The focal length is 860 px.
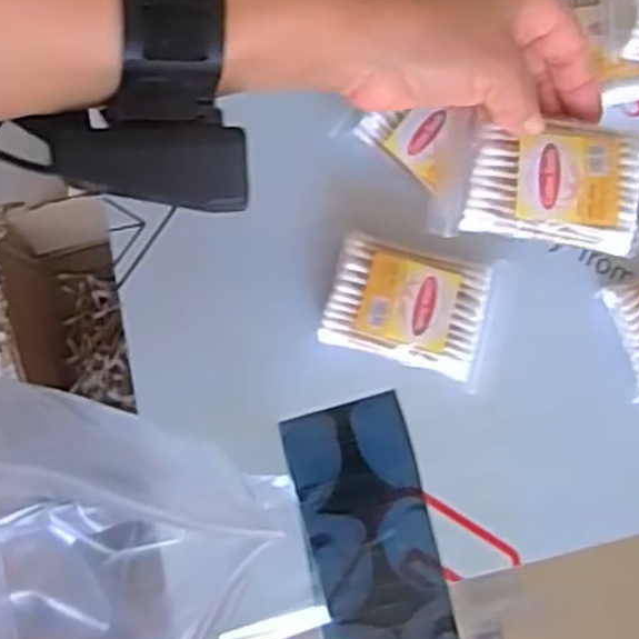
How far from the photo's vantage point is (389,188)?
432mm

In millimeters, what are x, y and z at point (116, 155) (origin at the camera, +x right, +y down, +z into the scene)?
(-72, -59, 304)

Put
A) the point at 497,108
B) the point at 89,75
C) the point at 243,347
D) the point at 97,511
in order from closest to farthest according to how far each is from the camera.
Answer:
1. the point at 89,75
2. the point at 497,108
3. the point at 97,511
4. the point at 243,347

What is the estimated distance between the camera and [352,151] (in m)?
0.434

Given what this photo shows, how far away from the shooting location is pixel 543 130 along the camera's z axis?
365 mm

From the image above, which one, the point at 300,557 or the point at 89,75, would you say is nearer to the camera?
the point at 89,75

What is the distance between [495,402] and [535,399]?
0.068 ft

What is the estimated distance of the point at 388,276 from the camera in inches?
16.44

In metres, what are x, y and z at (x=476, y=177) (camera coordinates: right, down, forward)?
(0.068, -0.062, 0.366)

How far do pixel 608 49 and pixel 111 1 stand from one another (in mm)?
260

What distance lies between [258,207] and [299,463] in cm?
13.0

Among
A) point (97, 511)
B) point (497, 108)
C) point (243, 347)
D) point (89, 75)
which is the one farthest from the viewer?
point (243, 347)

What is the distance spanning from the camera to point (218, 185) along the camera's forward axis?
1.035 feet

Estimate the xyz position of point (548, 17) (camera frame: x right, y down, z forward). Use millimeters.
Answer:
(93, -122, 330)

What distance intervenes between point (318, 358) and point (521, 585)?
140 mm

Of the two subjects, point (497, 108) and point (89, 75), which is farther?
point (497, 108)

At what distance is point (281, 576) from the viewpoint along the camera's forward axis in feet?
1.328

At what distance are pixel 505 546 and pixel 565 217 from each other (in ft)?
0.523

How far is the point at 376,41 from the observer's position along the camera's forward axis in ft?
0.989

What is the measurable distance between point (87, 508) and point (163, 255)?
4.98 inches

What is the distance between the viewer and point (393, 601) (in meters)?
0.413

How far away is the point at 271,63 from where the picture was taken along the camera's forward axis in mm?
312
